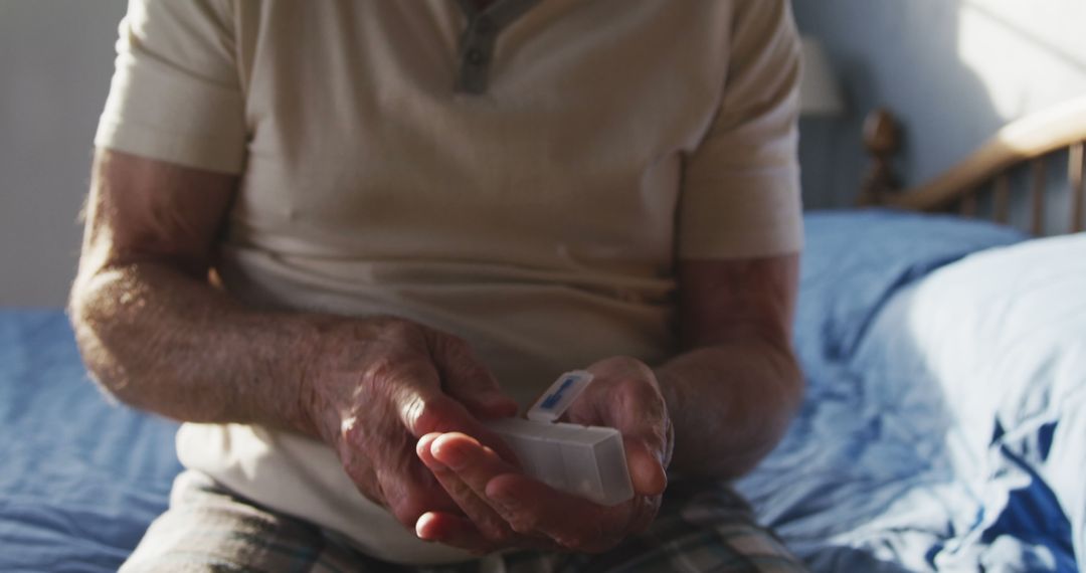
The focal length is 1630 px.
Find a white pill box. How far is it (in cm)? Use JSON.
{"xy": [570, 457], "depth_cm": 107.0}
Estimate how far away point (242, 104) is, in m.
1.41
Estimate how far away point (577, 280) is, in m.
1.45
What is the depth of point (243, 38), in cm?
138.4
